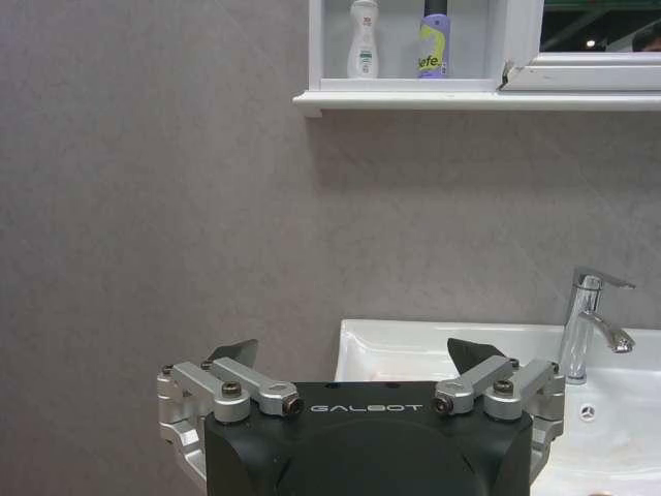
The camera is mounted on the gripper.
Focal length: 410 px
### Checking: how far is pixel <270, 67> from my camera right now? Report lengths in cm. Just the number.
70

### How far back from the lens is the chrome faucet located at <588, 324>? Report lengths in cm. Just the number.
65

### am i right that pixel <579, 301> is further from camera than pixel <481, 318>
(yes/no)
No.

